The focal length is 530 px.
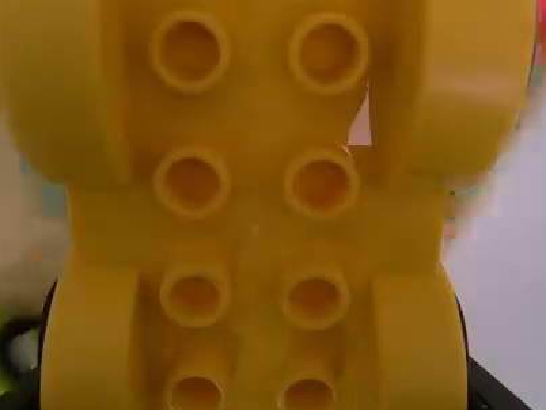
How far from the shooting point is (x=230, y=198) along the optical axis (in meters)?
0.067

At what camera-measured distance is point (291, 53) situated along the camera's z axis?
0.193 ft

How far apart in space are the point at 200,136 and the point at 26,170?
0.122m

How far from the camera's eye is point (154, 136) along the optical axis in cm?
6.4

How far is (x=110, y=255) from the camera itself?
7.0 centimetres

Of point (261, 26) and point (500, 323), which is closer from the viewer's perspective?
point (261, 26)

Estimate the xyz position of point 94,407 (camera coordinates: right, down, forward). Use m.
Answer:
(-0.021, 0.024, 0.064)

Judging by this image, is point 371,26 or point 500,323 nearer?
point 371,26

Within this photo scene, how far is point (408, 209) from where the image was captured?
0.226 ft

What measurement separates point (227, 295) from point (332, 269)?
0.014 metres

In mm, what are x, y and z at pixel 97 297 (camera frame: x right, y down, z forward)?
(-22, 12, 67)

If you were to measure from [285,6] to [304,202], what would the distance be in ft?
0.076

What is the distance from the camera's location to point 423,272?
7.2 cm

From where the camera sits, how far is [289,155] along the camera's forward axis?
0.065m

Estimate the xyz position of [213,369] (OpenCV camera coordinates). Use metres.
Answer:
(-0.008, 0.022, 0.072)

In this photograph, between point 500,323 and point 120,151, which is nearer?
point 120,151

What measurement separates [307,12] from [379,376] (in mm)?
43

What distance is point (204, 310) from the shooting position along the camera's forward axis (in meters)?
0.070

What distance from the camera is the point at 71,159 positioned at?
5.9cm
